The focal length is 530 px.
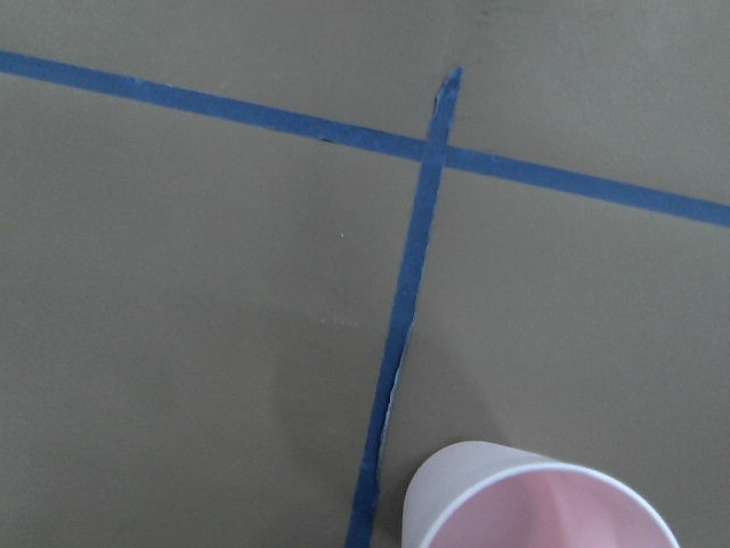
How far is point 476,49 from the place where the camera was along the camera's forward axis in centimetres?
24.0

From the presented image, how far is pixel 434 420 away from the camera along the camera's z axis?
0.728 ft

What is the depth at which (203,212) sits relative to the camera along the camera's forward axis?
0.744 ft

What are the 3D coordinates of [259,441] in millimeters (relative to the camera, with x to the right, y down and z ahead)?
(-44, 67, 218)

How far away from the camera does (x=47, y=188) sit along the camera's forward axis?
22.5cm

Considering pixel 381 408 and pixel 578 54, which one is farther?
pixel 578 54

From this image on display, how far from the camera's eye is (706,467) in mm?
225

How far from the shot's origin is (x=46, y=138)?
8.95 inches

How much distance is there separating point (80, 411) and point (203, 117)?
5.26 inches

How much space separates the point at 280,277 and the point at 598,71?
6.75 inches

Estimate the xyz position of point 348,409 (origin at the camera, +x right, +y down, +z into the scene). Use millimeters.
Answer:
(-7, 55, 221)

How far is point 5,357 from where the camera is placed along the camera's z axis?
0.712 feet

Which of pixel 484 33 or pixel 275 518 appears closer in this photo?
pixel 275 518

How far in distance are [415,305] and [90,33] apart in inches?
7.33

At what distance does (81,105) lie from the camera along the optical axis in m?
0.229

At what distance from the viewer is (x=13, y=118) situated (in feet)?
0.747

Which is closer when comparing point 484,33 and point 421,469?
point 421,469

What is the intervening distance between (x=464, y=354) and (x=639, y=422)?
0.080 m

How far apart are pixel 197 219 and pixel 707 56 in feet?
0.800

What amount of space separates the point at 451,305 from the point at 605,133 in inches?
4.15

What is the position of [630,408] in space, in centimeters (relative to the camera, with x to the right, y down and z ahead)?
(11.3, 5.6, 22.6)
